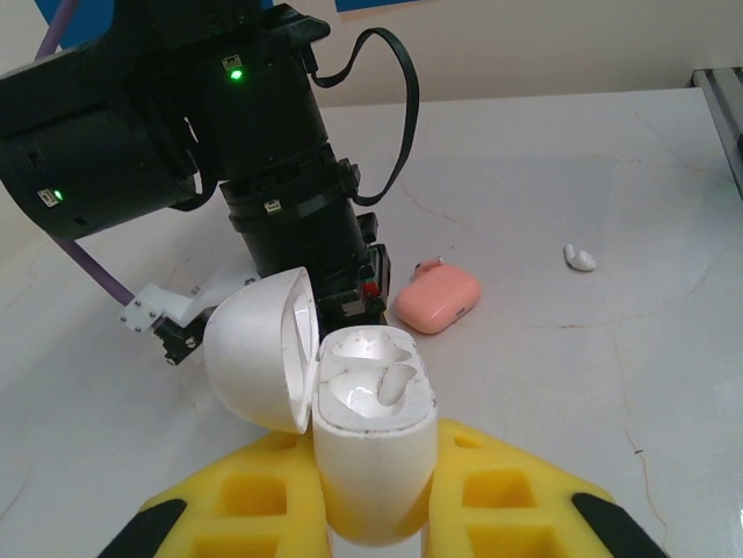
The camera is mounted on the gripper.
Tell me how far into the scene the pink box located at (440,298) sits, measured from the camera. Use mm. Close to 316 millimetres.
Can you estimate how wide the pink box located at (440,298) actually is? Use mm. Just about 47 millimetres.
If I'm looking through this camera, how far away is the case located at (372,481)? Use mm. Estimated at 66 millimetres.
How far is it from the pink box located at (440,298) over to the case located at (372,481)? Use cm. Just about 25.5 centimetres.
